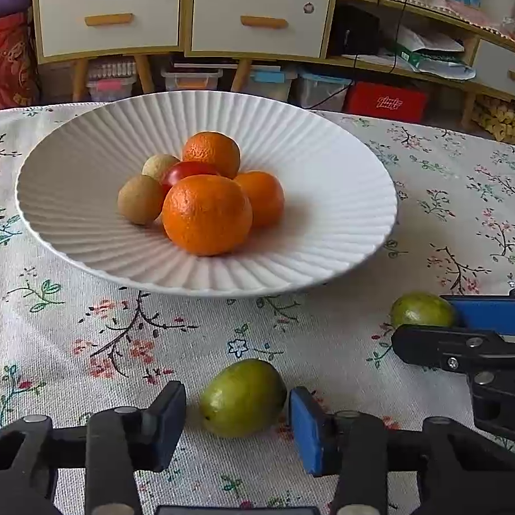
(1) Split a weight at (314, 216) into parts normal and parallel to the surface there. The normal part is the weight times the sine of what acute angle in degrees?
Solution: 63
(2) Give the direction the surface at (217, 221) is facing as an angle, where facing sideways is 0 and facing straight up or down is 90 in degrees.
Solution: 30
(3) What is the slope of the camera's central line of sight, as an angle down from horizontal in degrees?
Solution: 41
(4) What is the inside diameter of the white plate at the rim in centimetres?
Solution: 19.6
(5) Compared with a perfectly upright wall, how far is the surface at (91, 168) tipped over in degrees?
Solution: 64
